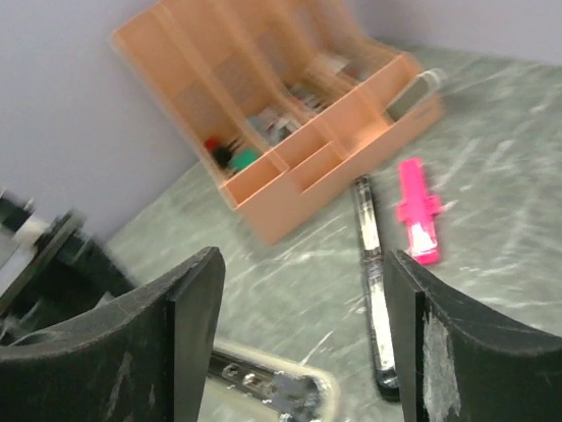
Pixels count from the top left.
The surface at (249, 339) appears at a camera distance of 54.1 centimeters.
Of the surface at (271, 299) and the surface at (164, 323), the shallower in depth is the surface at (164, 323).
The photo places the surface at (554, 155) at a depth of 49.6 centimeters.
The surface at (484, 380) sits 6.0 centimeters from the camera.
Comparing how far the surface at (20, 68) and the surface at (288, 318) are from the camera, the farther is the surface at (20, 68).
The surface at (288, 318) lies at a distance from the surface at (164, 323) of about 44.8 centimeters.
